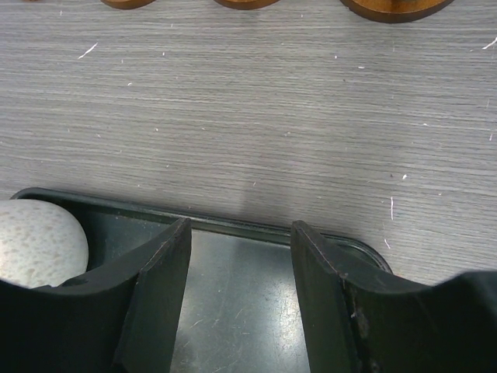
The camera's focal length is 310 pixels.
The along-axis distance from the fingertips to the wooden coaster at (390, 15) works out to 162 millimetres.
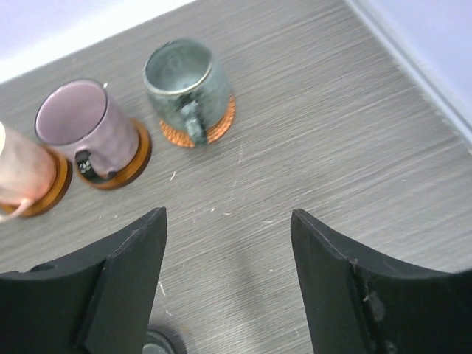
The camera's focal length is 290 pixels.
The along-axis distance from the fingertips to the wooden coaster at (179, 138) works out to 210 millimetres.
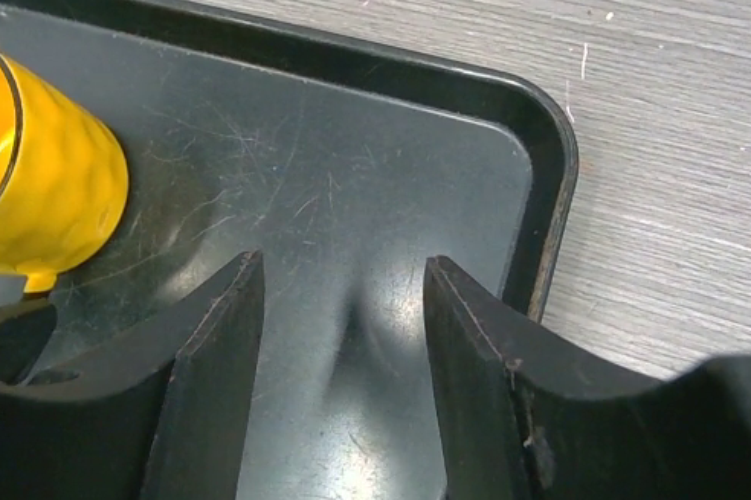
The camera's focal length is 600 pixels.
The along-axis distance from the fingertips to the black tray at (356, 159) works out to 107 millimetres.
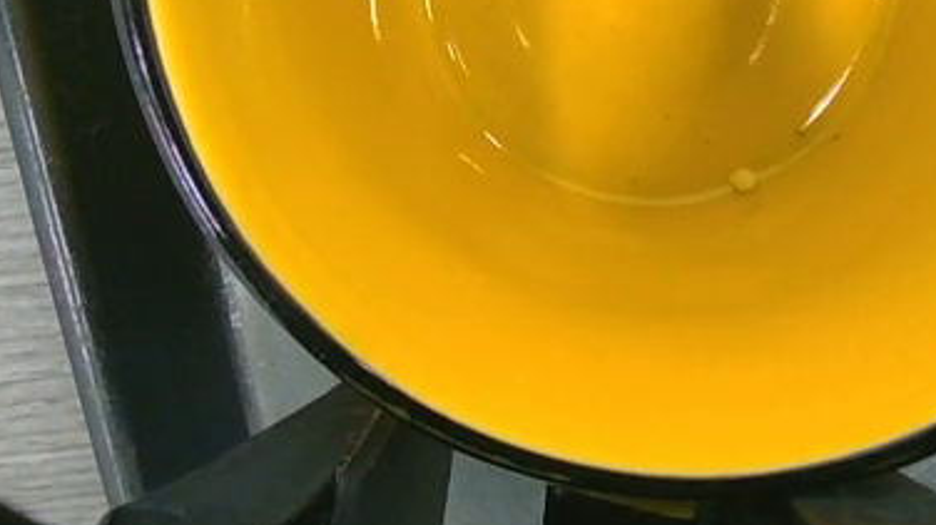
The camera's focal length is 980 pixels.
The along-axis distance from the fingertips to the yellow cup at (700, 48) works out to 23 millimetres.
